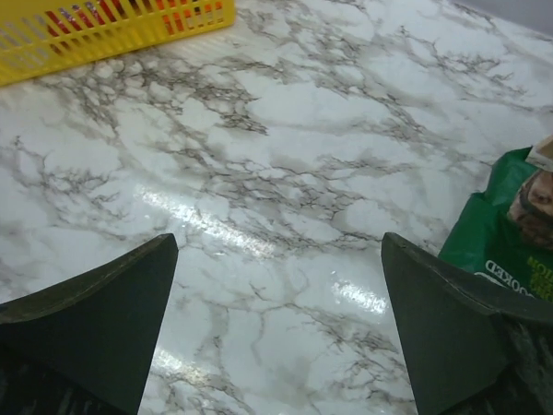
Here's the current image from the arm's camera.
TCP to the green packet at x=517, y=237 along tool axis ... 0.132 m
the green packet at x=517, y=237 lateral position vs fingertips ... 0.251 m right
